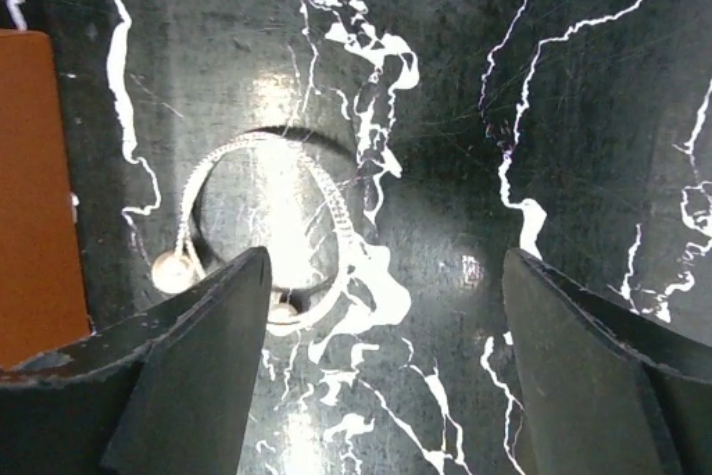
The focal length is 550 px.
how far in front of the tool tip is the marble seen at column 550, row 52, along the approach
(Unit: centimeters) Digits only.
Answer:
4.7
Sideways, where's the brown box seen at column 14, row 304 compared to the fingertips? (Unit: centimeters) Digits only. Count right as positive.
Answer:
-13.0
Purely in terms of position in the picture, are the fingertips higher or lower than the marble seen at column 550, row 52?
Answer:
lower
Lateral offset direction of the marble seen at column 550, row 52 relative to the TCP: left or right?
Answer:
right
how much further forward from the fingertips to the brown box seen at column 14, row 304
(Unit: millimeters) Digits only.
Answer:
9
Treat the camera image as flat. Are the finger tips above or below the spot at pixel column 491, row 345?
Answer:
above
